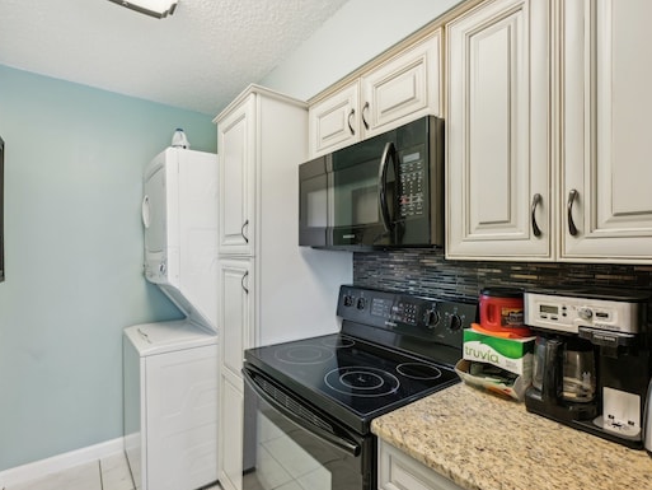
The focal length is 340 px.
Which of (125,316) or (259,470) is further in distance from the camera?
(125,316)

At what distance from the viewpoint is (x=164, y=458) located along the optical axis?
1.81 m

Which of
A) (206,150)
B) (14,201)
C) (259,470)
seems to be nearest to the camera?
(259,470)

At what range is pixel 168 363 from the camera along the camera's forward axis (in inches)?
72.3

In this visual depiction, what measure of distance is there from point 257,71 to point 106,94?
1088 mm

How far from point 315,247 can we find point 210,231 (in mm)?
800

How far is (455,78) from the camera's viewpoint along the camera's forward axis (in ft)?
3.68

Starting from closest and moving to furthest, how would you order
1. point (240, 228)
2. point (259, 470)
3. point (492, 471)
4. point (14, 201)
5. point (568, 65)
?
point (492, 471) < point (568, 65) < point (259, 470) < point (240, 228) < point (14, 201)

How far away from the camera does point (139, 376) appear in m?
1.80

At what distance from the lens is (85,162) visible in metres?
2.28

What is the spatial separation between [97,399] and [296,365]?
1.81 metres

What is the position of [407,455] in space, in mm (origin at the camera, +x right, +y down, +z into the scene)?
(202, 528, 863)

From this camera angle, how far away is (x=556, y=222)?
2.98 ft

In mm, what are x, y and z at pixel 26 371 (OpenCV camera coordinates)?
(-1890, 792, 2071)

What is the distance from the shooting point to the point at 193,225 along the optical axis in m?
2.01

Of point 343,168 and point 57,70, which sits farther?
point 57,70

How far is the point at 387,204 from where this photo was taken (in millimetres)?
1204

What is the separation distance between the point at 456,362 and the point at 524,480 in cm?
64

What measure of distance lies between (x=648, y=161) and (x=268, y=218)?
1.31m

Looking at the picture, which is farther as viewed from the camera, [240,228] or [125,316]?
[125,316]

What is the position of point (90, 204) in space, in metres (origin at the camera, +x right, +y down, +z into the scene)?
(-1.61, -0.28, 2.29)

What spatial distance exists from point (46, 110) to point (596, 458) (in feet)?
10.1

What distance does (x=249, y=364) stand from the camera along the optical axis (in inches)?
60.3
